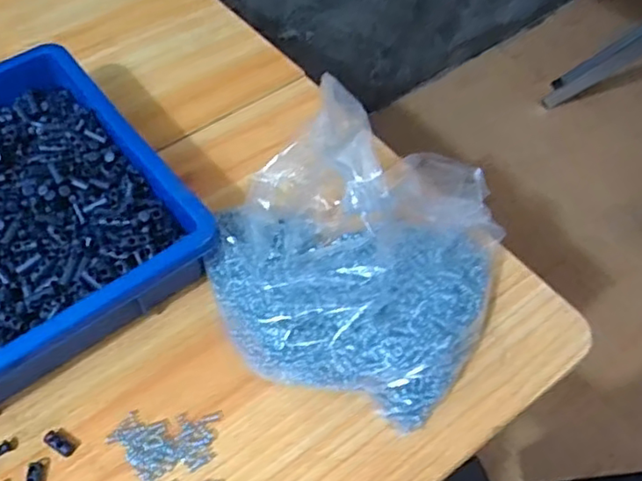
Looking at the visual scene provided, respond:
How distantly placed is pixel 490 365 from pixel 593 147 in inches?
38.24

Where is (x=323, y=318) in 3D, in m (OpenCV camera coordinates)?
(0.001, 0.047, 0.376)

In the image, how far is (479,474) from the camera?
0.848m

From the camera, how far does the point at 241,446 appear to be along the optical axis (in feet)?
1.204

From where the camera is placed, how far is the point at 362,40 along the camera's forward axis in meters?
1.104

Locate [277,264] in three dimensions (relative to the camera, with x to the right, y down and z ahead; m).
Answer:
(-0.029, 0.016, 0.399)

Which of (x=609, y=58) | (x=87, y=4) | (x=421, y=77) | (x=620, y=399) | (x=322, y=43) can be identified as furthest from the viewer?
(x=421, y=77)

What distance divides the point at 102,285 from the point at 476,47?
4.114ft

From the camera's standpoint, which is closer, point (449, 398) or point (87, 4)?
point (449, 398)

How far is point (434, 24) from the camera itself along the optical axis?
124.8 centimetres

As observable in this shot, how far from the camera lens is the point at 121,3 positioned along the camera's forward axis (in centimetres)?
63.3

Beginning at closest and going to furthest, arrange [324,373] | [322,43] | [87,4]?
[324,373] → [87,4] → [322,43]

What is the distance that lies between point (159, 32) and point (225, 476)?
43.4cm

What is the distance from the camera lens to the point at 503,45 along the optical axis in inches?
58.20

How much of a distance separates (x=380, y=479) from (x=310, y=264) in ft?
0.445

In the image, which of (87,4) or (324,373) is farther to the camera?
(87,4)

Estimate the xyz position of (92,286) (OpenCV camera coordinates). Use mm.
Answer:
(-141, 29, 375)

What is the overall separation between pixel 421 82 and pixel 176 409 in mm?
1111

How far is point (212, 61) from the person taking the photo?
576 mm

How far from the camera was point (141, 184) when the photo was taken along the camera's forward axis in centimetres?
42.8

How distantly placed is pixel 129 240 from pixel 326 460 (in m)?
0.182

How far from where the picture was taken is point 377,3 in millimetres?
1073

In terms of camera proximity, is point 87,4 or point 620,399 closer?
point 87,4
